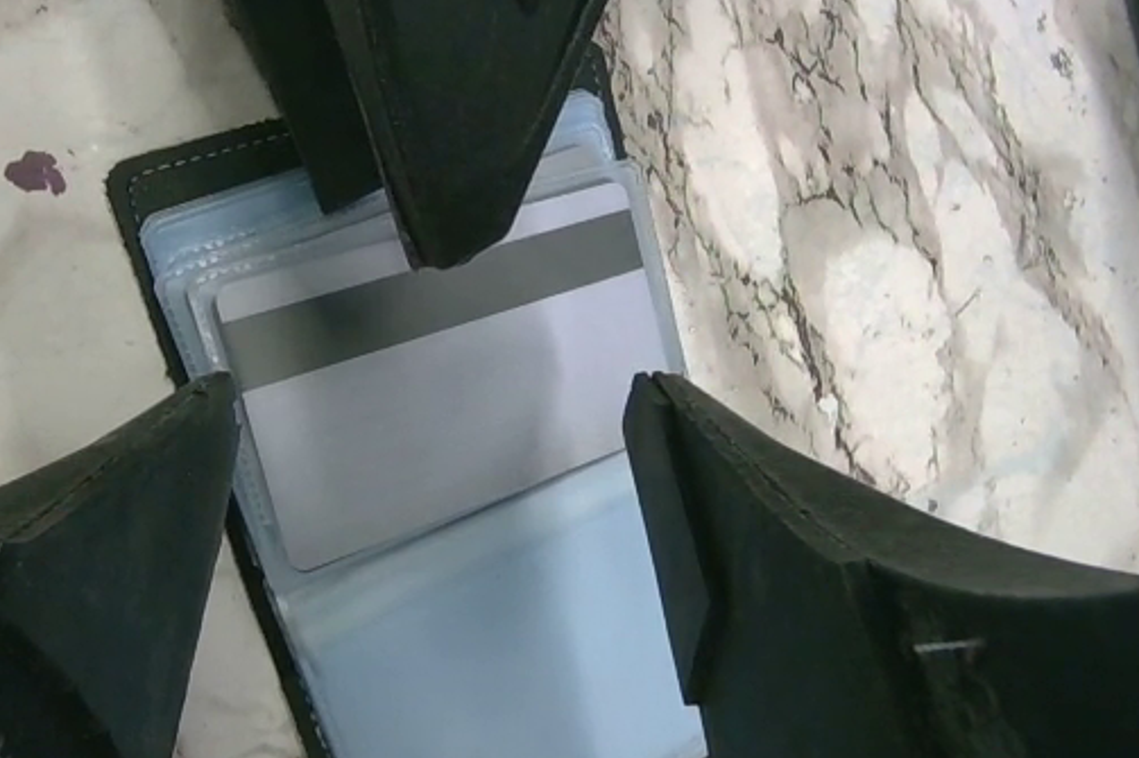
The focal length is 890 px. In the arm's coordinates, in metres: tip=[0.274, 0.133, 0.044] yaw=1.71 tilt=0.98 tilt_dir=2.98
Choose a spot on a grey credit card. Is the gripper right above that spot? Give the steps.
Grey credit card: pixel (413, 399)
Where the gripper would land: (399, 391)
Gap right in the picture ≈ 0.003 m
Gap up in the picture ≈ -0.001 m
Picture right, in the arm's axes = (cos(yaw), sin(yaw)) = (cos(1.71), sin(1.71)) = (-0.139, 0.990)
Picture up, in the arm's axes = (-sin(yaw), cos(yaw)) = (-0.990, -0.139)
Move = gap right × picture right + gap up × picture up = 0.003 × (-0.139, 0.990) + (-0.001) × (-0.990, -0.139) = (0.001, 0.003) m
New position = tip + move = (0.274, 0.133) + (0.001, 0.003) = (0.275, 0.136) m
Distance to move = √(0.001² + 0.003²) = 0.003 m
Lined up (within 0.02 m)? 0.003 < 0.02, so yes
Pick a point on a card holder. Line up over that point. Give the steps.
Card holder: pixel (469, 643)
Where the gripper would land: (399, 391)
Gap right in the picture ≈ 0.015 m
Gap up in the picture ≈ -0.050 m
Picture right, in the arm's axes = (cos(yaw), sin(yaw)) = (cos(1.71), sin(1.71)) = (-0.139, 0.990)
Picture up, in the arm's axes = (-sin(yaw), cos(yaw)) = (-0.990, -0.139)
Move = gap right × picture right + gap up × picture up = 0.015 × (-0.139, 0.990) + (-0.050) × (-0.990, -0.139) = (0.047, 0.022) m
New position = tip + move = (0.274, 0.133) + (0.047, 0.022) = (0.321, 0.155) m
Distance to move = √(0.047² + 0.022²) = 0.052 m
Lined up before moving (within 0.02 m)? 0.052 ≥ 0.02, so no
